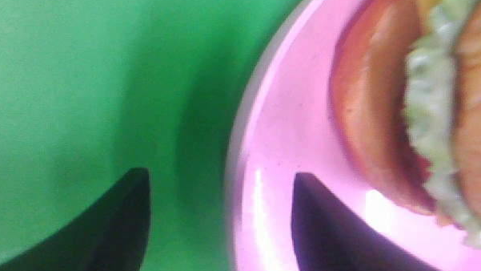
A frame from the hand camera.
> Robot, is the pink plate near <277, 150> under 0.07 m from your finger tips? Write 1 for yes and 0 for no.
1
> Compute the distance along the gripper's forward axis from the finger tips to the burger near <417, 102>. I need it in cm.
Roughly 2.1 cm.
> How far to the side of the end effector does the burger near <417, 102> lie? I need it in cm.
Right: 6.4 cm.
